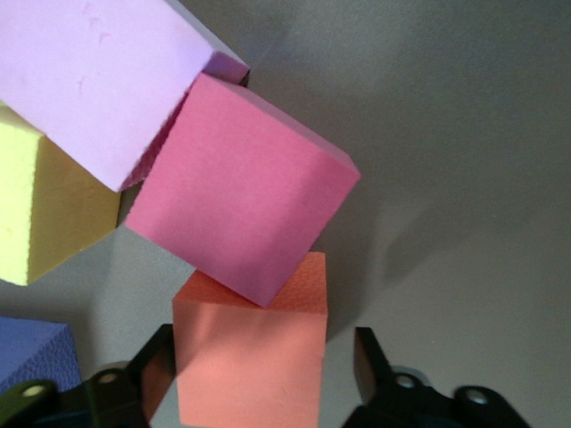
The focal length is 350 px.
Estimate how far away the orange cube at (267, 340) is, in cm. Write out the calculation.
Actual size ≈ 5.9 cm
Edges: (174, 340), (325, 340)
Apparent size = 325 - 174 = 151 px
Distance from the camera = focal length × actual size / apparent size = 350 × 5.9 / 151 = 13.7 cm
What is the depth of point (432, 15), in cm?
14.6
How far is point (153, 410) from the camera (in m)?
0.125
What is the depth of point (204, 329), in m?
0.133
